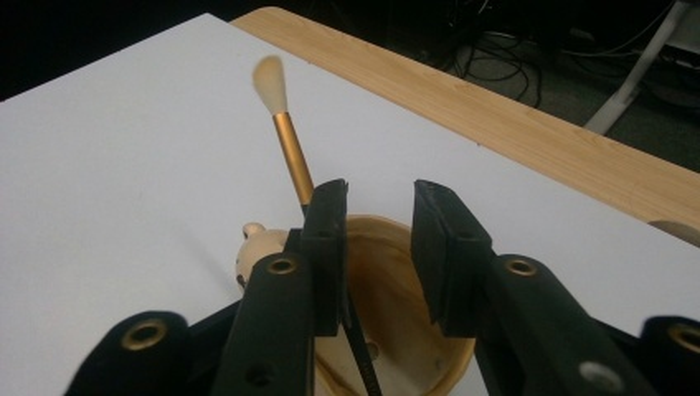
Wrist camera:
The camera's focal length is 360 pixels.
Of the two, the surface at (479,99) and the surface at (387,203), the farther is the surface at (479,99).
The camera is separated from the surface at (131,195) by 27.5 centimetres.
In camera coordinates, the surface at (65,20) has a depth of 68.4 centimetres.
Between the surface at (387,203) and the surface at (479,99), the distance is 17.6 centimetres.
